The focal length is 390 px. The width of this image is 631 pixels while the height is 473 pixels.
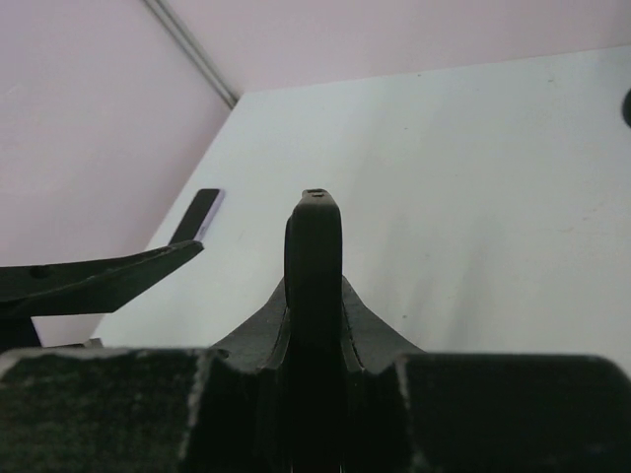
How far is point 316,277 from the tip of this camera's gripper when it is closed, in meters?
0.05

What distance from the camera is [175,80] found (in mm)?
873

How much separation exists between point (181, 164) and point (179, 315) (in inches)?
16.15

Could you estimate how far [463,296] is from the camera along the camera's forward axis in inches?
17.92

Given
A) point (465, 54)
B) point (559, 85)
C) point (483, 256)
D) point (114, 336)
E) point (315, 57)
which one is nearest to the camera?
point (483, 256)

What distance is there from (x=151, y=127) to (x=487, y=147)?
687mm

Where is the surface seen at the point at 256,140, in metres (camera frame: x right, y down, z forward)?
(-0.135, -0.212, 0.825)

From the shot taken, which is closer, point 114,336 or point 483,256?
point 483,256

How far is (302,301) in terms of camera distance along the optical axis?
0.322ft

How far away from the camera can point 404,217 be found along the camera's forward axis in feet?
1.81

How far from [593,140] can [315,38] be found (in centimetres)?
50.6

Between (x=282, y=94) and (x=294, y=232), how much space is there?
846mm

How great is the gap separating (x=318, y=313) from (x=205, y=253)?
0.65 m

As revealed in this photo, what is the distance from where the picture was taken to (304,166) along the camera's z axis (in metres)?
0.71

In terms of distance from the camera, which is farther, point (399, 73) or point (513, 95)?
point (399, 73)

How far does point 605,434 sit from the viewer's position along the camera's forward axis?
30 millimetres

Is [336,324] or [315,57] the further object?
[315,57]

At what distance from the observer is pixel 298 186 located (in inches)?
27.05

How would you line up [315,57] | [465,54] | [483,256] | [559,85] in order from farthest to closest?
[315,57], [465,54], [559,85], [483,256]

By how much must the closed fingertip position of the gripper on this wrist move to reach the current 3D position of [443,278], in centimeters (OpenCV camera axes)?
(15.4, 3.2, 32.9)

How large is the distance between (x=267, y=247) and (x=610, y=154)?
490 mm

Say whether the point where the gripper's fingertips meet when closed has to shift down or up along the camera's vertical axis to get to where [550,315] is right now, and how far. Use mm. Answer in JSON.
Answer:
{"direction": "down", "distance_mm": 64}

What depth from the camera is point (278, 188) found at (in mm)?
708

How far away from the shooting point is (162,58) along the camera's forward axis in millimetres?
842

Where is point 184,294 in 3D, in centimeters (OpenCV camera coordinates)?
(-23.9, 9.7, 68.1)

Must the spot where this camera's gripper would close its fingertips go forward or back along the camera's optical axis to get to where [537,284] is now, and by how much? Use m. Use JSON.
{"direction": "forward", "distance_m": 0.274}

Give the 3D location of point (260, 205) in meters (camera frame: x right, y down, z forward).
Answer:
(-0.108, -0.062, 0.709)
